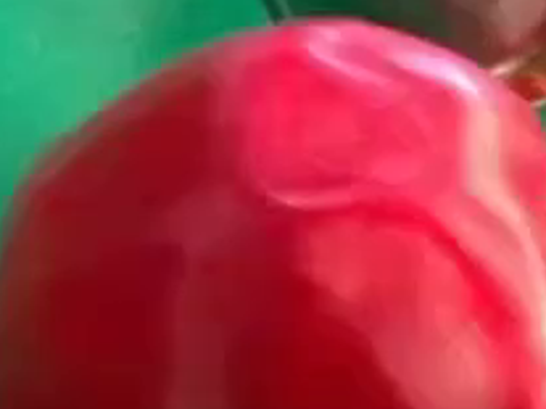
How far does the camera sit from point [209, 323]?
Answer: 7.2 centimeters
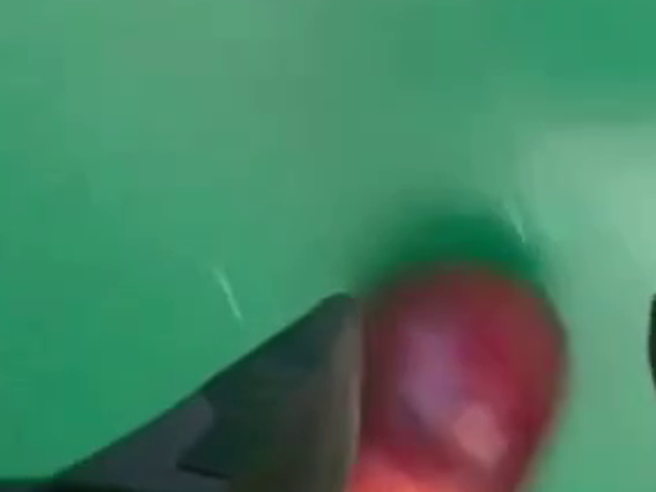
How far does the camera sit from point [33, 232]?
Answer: 25.5 centimeters
